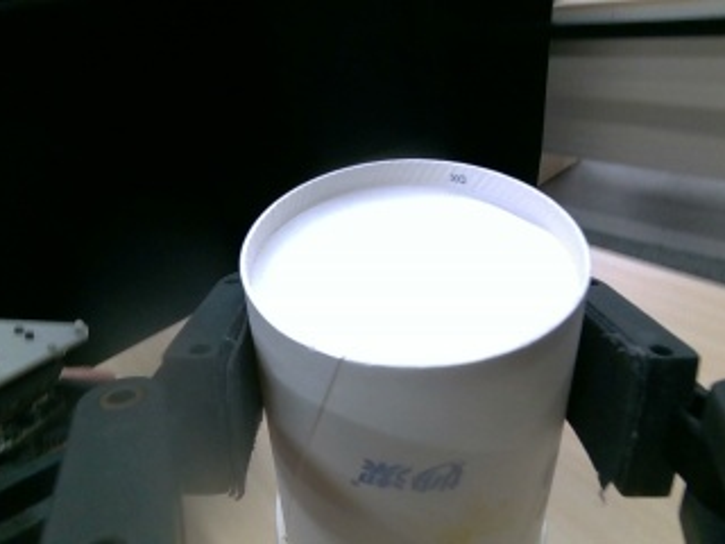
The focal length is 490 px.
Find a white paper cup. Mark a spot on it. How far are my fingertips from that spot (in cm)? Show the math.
Where the fingertips would meet: at (400, 300), depth ≈ 11.2 cm
White paper cup: at (413, 259), depth ≈ 8.1 cm
Ahead = object depth - fingertip depth = 8.1 - 11.2 = -3.1 cm
Right of the fingertips ≈ 0.0 cm
Down from the fingertips ≈ -0.8 cm
Straight-line distance = √(ahead² + right² + down²) = √((-3.1)² + 0.0² + (-0.8)²) = 3.2 cm
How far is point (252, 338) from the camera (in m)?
0.082
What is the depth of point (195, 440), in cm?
7.3
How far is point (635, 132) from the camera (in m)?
1.552
